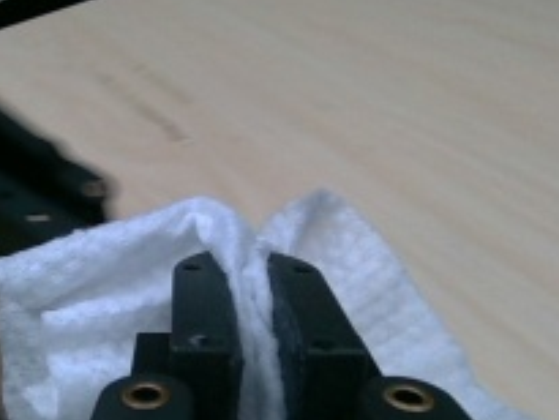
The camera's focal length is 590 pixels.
how far is the surface at 260,339 from the crumpled white wipe at 99,298 in real life
Answer in centimeters. Tell me briefly.
Close to 4.3 centimeters.
Tell me how much more distant the surface at 549,159 is than the surface at 53,230. Answer in centimeters. Tell me briefly.
Around 16.6 centimeters deeper.
Tell which is farther away: the surface at 260,339 or the crumpled white wipe at 99,298. Answer in a sentence.
The more distant is the crumpled white wipe at 99,298.
Determine whether the surface at 178,225 is positioned at a distance of less than 20 centimeters from the camera.
yes
I need to know if the surface at 96,23 is closer than 78 centimeters to the camera.
yes
how far is it the surface at 549,159 to the surface at 96,23
Answer in centimeters. Tell me briefly.
Estimated: 30.4 centimeters.
What's the camera's distance to the surface at 208,96 (centimeters)? Answer in a sentence.
The depth is 35.1 centimeters.
